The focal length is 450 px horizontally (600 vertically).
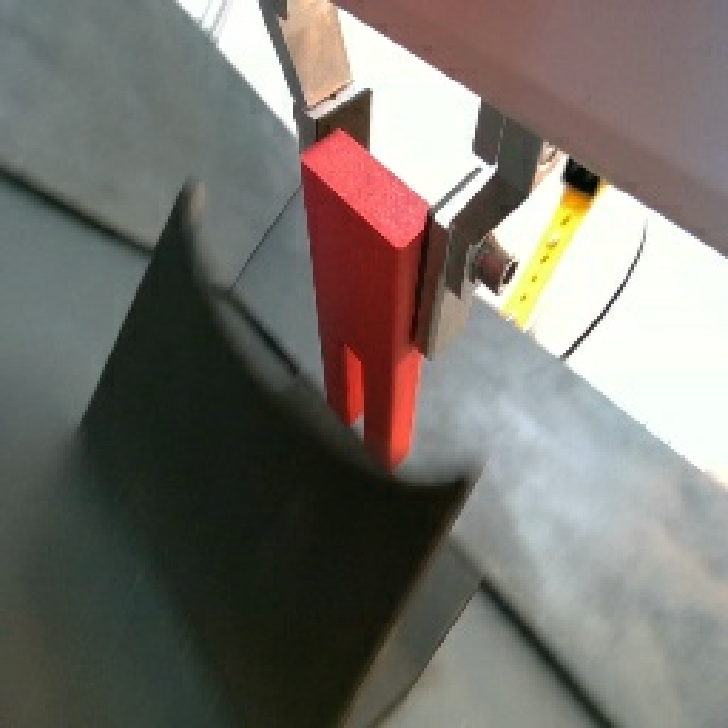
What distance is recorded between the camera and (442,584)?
180 mm

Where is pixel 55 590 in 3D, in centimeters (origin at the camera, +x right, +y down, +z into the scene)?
(-7.1, 4.0, 10.5)

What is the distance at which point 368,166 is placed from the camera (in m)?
0.120

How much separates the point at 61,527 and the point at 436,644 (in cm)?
13.0

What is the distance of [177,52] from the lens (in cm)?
41.8

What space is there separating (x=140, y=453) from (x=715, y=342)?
23.87 inches

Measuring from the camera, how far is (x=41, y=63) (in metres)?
0.308

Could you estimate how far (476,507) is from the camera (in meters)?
0.326

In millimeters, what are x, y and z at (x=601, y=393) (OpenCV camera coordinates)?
(222, 18, 400)

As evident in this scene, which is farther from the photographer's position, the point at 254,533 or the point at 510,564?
the point at 510,564

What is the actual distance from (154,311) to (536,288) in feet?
1.478

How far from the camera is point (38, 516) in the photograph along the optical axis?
117 millimetres

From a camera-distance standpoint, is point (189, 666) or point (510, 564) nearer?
point (189, 666)

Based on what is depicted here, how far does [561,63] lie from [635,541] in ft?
1.080

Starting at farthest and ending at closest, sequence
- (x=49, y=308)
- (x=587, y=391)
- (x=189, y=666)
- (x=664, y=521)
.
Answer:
1. (x=587, y=391)
2. (x=664, y=521)
3. (x=49, y=308)
4. (x=189, y=666)

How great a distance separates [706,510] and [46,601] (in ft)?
1.357

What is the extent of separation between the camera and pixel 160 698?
10.2 cm

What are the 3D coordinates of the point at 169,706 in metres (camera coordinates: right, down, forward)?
(-0.043, 0.059, 0.102)

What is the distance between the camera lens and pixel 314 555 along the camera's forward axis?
105 millimetres

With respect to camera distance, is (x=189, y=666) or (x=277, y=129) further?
(x=277, y=129)

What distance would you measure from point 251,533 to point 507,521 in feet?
0.828

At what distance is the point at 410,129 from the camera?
65.9 cm

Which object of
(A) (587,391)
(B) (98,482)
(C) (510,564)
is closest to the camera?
(B) (98,482)
